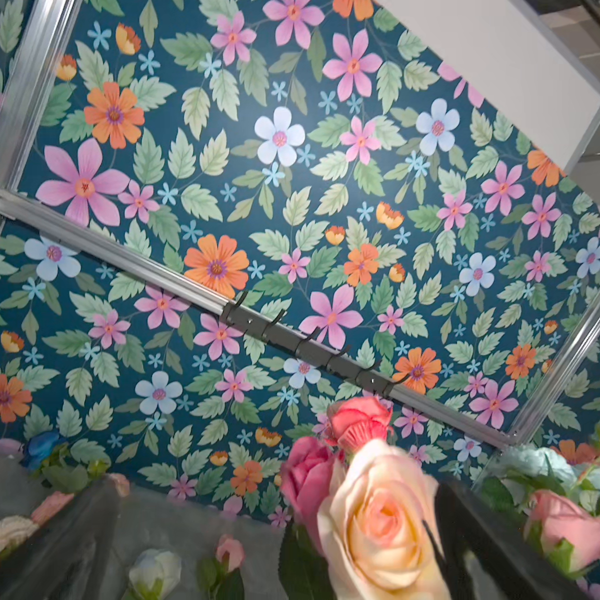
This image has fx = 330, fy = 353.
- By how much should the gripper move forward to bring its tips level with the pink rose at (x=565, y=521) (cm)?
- The fingertips would draw level with the pink rose at (x=565, y=521) after a forward move of 10.8 cm.
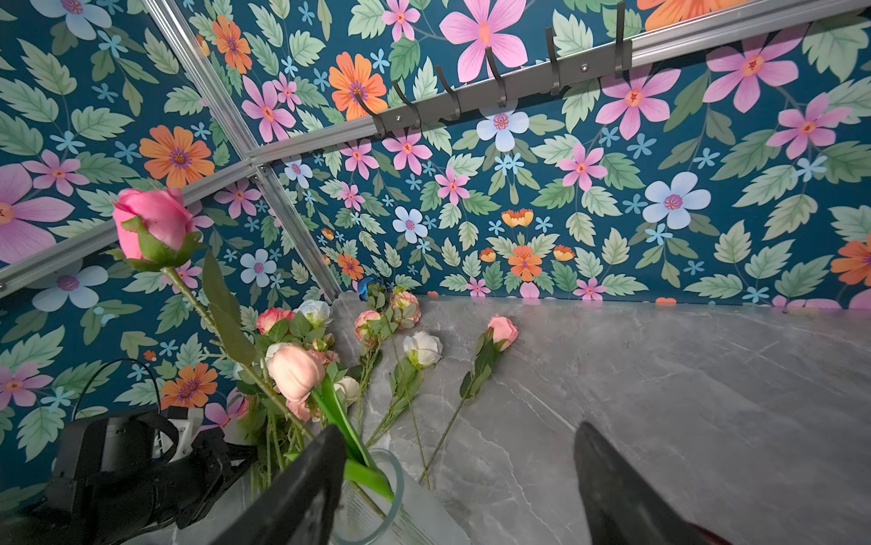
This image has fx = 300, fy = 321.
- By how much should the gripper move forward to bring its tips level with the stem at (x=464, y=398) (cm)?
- The fingertips would draw level with the stem at (x=464, y=398) after a forward move of 30.0 cm.
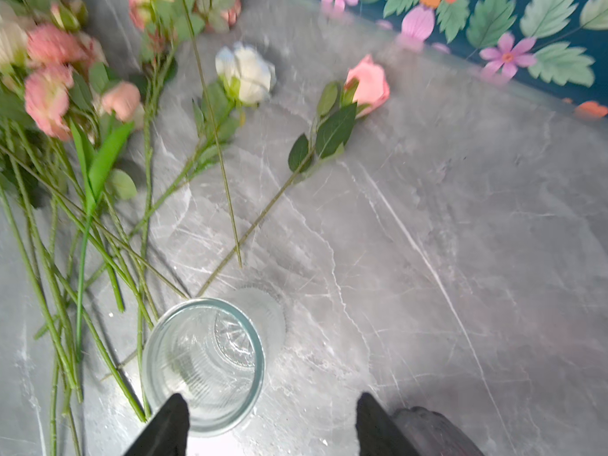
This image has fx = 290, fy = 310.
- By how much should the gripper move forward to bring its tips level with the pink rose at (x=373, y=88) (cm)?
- The fingertips would draw level with the pink rose at (x=373, y=88) after a forward move of 33.6 cm.
